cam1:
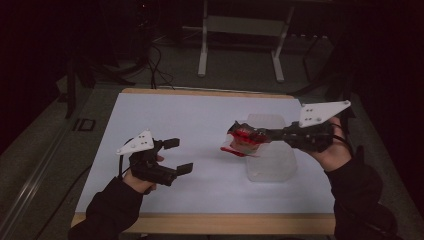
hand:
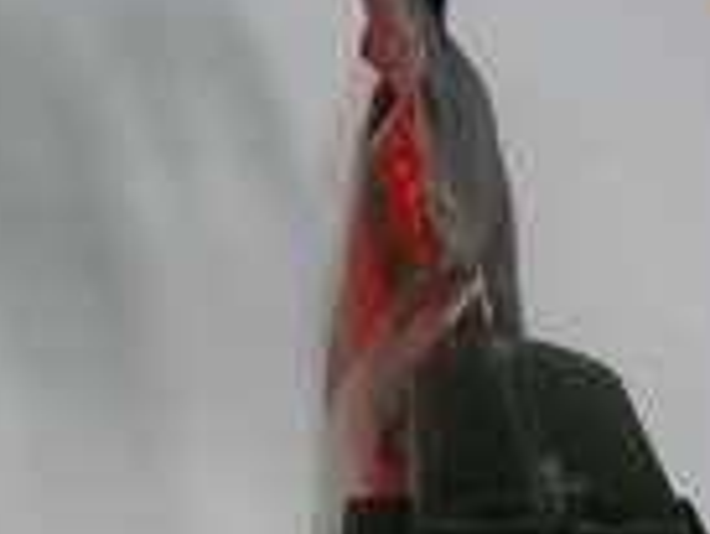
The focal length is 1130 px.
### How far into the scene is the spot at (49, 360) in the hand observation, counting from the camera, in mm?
419

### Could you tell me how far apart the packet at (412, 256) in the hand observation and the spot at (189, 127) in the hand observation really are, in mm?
390

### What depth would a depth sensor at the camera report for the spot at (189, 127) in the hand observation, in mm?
512

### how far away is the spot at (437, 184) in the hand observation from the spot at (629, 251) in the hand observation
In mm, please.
380

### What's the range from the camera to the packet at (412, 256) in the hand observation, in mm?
135

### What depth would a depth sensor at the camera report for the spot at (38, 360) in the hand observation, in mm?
419

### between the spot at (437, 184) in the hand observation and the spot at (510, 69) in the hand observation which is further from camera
spot at (510, 69) in the hand observation

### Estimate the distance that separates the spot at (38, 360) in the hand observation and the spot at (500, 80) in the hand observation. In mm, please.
268

